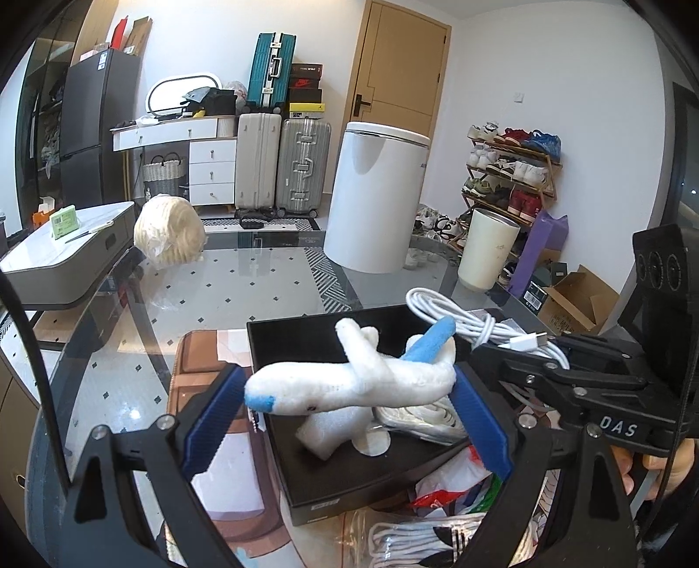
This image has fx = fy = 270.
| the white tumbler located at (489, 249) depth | 376 mm |
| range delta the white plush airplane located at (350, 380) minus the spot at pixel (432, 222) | -1991 mm |
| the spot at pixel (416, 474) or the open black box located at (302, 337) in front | the spot at pixel (416, 474) |
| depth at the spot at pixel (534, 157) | 1156 mm |
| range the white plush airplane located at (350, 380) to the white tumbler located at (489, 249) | 371 mm |
